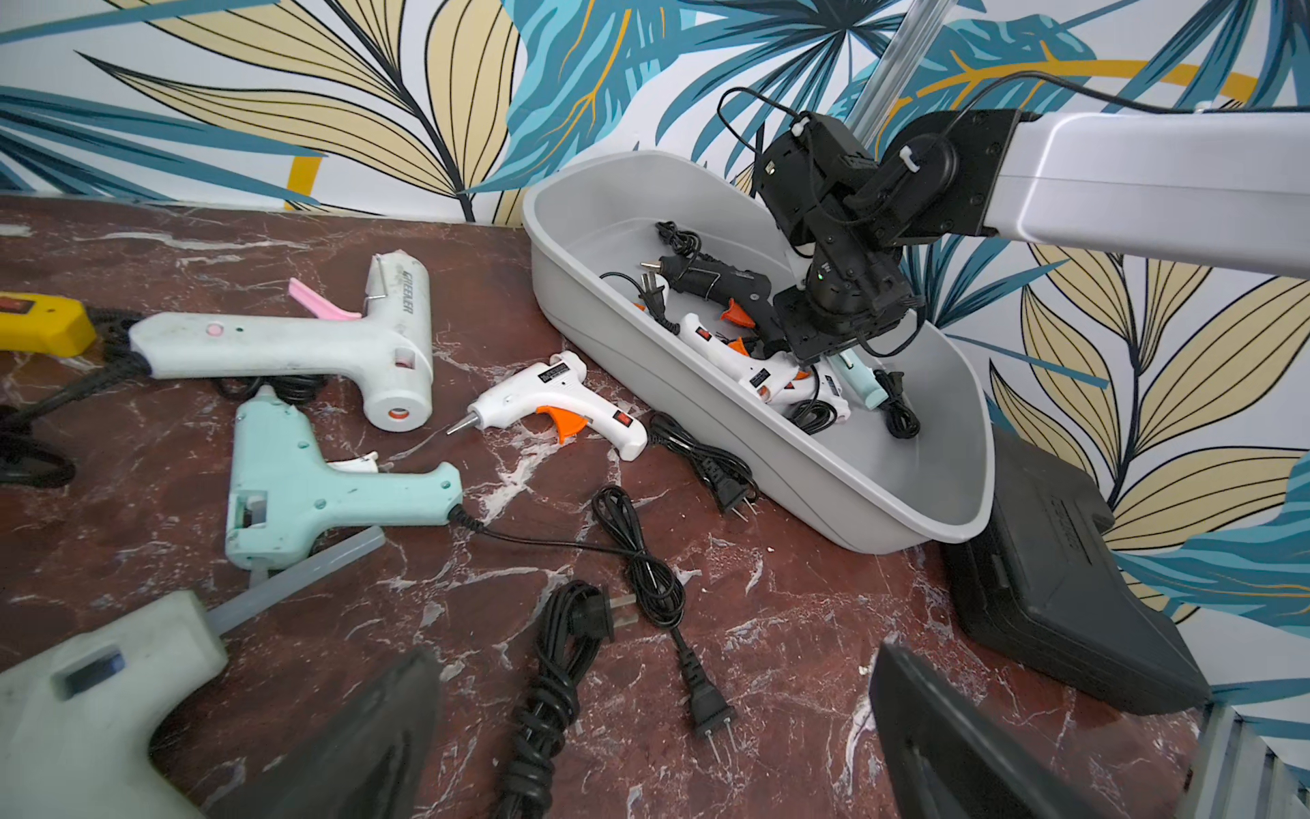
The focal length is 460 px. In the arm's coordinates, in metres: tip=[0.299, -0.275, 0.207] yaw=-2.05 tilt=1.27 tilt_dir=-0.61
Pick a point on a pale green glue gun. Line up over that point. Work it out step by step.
Pale green glue gun: pixel (288, 499)
Where the gripper would land: (509, 786)
Error right in the picture ≈ -0.140 m
Error up in the picture ≈ 0.110 m
Picture right, in the arm's axes = (cos(yaw), sin(yaw)) = (cos(-2.05), sin(-2.05)) = (-0.461, -0.887)
Picture up, in the arm's axes = (-sin(yaw), cos(yaw)) = (0.887, -0.461)
Move = error right * picture right + error up * picture up = -0.140 * (-0.461, -0.887) + 0.110 * (0.887, -0.461) = (0.162, 0.073) m
New position = tip + move = (0.299, -0.275) + (0.162, 0.073) = (0.461, -0.202) m
Distance to move = sqrt(0.162^2 + 0.073^2) = 0.178 m
Lined up before the move (within 0.02 m)? 0.178 >= 0.02, so no
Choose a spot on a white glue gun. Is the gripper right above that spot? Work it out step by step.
White glue gun: pixel (375, 348)
Where the gripper would land: (509, 786)
Error right in the picture ≈ -0.136 m
Error up in the picture ≈ 0.209 m
Picture right, in the arm's axes = (cos(yaw), sin(yaw)) = (cos(-2.05), sin(-2.05)) = (-0.461, -0.887)
Picture up, in the arm's axes = (-sin(yaw), cos(yaw)) = (0.887, -0.461)
Move = error right * picture right + error up * picture up = -0.136 * (-0.461, -0.887) + 0.209 * (0.887, -0.461) = (0.248, 0.024) m
New position = tip + move = (0.299, -0.275) + (0.248, 0.024) = (0.547, -0.251) m
Distance to move = sqrt(0.248^2 + 0.024^2) = 0.249 m
Lined up (within 0.02 m)? 0.249 >= 0.02, so no
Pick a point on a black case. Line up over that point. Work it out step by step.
Black case: pixel (1044, 598)
Where the gripper would land: (509, 786)
Error right in the picture ≈ 0.383 m
Error up in the picture ≈ 0.120 m
Picture right, in the arm's axes = (cos(yaw), sin(yaw)) = (cos(-2.05), sin(-2.05)) = (-0.461, -0.887)
Picture up, in the arm's axes = (-sin(yaw), cos(yaw)) = (0.887, -0.461)
Move = error right * picture right + error up * picture up = 0.383 * (-0.461, -0.887) + 0.120 * (0.887, -0.461) = (-0.070, -0.395) m
New position = tip + move = (0.299, -0.275) + (-0.070, -0.395) = (0.229, -0.670) m
Distance to move = sqrt((-0.070)^2 + (-0.395)^2) = 0.401 m
Lined up before the move (within 0.02 m)? 0.401 >= 0.02, so no
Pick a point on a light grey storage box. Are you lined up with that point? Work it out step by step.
Light grey storage box: pixel (884, 493)
Where the gripper would land: (509, 786)
Error right in the picture ≈ 0.215 m
Error up in the picture ≈ 0.155 m
Picture right, in the arm's axes = (cos(yaw), sin(yaw)) = (cos(-2.05), sin(-2.05)) = (-0.461, -0.887)
Picture up, in the arm's axes = (-sin(yaw), cos(yaw)) = (0.887, -0.461)
Move = error right * picture right + error up * picture up = 0.215 * (-0.461, -0.887) + 0.155 * (0.887, -0.461) = (0.038, -0.262) m
New position = tip + move = (0.299, -0.275) + (0.038, -0.262) = (0.337, -0.537) m
Distance to move = sqrt(0.038^2 + (-0.262)^2) = 0.265 m
Lined up (within 0.02 m)? 0.265 >= 0.02, so no
